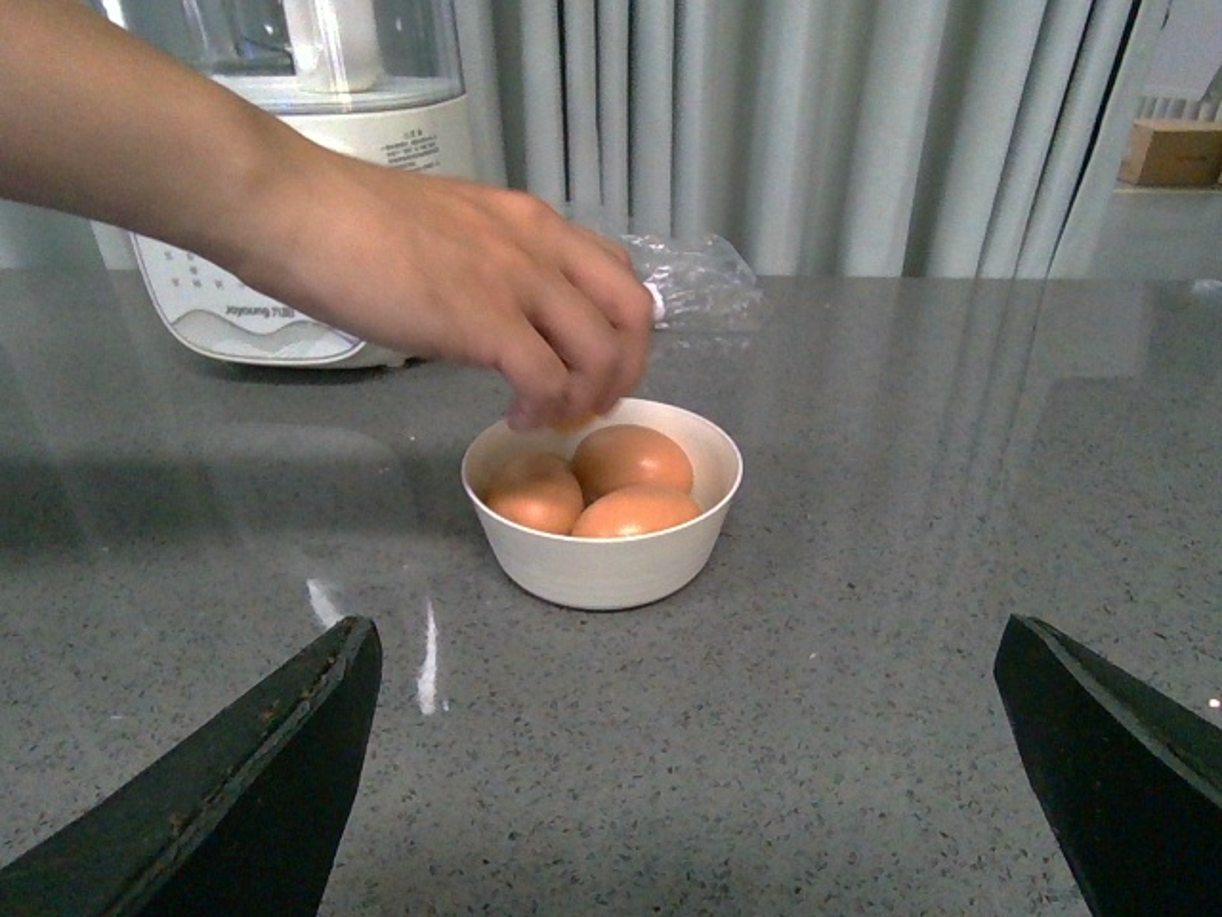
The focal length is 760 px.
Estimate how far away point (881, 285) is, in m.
0.695
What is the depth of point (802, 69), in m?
0.625
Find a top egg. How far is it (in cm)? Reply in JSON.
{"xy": [617, 457], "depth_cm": 34.4}
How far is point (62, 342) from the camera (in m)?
0.574
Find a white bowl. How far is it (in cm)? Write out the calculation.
Position in the image: (600, 574)
Edge pixels: (484, 528), (738, 484)
Size in pixels = sqrt((738 - 484)^2 + (528 - 484)^2) = 258 px
Real size ≈ 10.6 cm
Distance from the camera = focal length * real size / size in pixels = 760 * 10.6 / 258 = 31.2 cm
